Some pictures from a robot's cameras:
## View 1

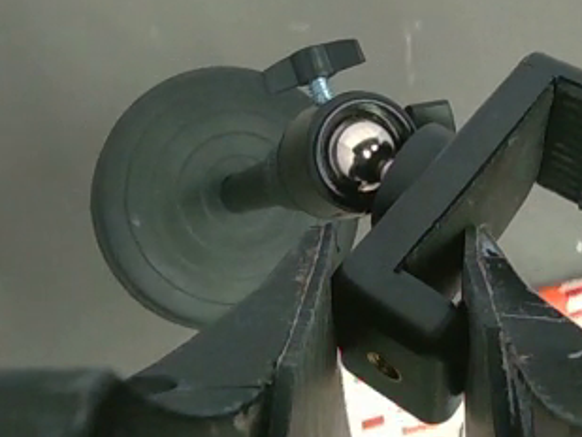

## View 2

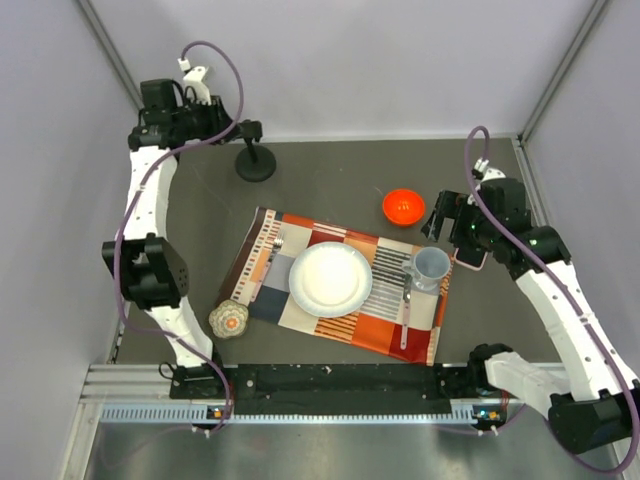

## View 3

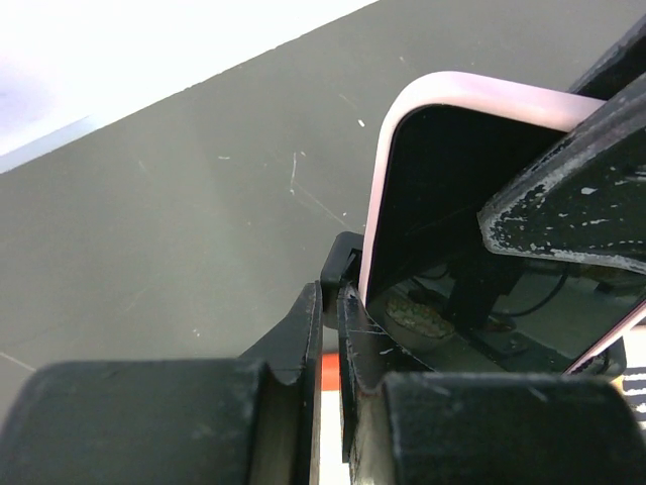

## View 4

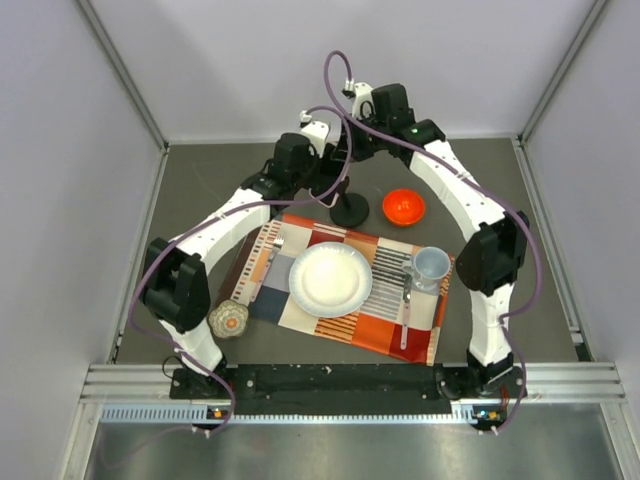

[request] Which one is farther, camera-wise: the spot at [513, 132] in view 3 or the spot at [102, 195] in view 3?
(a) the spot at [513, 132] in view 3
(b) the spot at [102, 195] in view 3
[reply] b
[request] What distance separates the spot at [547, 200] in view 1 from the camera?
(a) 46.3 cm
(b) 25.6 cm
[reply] a
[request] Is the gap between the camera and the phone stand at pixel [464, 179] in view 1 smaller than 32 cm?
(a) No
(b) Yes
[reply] b
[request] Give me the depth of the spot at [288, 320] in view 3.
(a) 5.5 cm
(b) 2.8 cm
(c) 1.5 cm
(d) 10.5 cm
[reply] d
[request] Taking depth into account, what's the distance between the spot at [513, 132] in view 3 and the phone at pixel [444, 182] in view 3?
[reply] 2.1 cm.
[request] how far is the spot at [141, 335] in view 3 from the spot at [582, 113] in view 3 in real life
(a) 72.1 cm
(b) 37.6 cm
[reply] b
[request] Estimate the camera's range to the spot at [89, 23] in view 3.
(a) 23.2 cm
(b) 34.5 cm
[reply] b
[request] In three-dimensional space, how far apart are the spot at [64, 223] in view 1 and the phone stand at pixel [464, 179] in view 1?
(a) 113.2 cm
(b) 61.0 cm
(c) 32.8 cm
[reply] c
